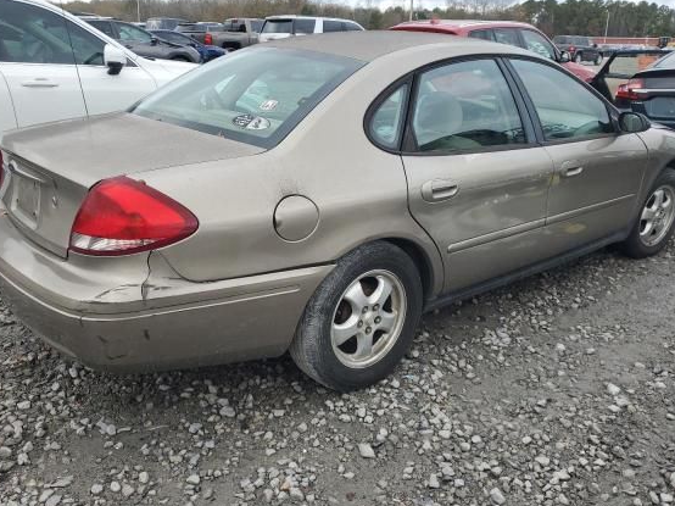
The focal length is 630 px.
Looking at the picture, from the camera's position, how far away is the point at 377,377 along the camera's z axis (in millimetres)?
2821

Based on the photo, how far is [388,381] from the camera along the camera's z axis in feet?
9.54

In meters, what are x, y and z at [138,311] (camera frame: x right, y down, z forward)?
(-0.66, 0.19, 2.08)

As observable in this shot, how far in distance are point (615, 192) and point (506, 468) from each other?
7.17ft

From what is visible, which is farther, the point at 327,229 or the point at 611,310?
the point at 611,310

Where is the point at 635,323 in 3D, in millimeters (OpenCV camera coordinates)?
(1698, 403, 3578)

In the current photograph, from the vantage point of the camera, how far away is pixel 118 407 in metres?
2.63

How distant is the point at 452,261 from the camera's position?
2.95 metres

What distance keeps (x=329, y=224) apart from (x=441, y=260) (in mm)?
718

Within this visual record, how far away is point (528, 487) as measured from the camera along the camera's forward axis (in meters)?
2.31

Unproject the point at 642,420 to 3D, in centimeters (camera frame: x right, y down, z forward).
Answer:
(131, 72, 270)

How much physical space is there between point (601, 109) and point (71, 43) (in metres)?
3.90

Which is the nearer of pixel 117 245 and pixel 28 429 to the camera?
pixel 117 245

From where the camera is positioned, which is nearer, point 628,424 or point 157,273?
point 157,273

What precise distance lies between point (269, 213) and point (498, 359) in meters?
1.54

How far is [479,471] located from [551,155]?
5.77 ft

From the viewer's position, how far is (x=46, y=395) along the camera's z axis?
8.78ft

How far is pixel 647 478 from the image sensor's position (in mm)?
2362

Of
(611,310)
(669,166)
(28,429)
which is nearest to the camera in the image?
(28,429)

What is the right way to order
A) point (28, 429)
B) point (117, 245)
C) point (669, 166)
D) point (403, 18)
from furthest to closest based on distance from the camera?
point (403, 18) → point (669, 166) → point (28, 429) → point (117, 245)

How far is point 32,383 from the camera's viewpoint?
2.75 m

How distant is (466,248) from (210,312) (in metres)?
1.33

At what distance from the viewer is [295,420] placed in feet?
8.59
